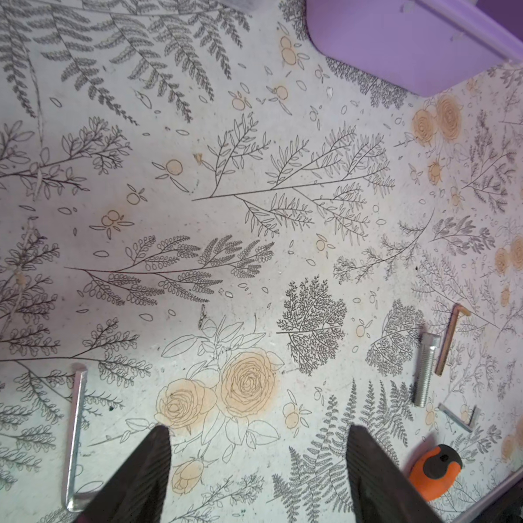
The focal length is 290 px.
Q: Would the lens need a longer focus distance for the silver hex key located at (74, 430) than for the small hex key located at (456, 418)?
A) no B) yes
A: A
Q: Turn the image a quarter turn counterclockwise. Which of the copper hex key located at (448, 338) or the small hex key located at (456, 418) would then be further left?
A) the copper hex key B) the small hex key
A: A
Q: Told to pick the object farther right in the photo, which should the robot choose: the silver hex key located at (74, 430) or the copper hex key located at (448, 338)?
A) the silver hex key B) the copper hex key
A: B
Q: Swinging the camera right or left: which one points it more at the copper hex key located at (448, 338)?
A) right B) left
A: A
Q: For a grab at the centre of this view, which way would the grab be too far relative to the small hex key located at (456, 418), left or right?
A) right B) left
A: B
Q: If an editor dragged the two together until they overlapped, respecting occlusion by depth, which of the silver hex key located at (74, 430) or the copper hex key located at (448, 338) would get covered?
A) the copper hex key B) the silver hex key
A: A
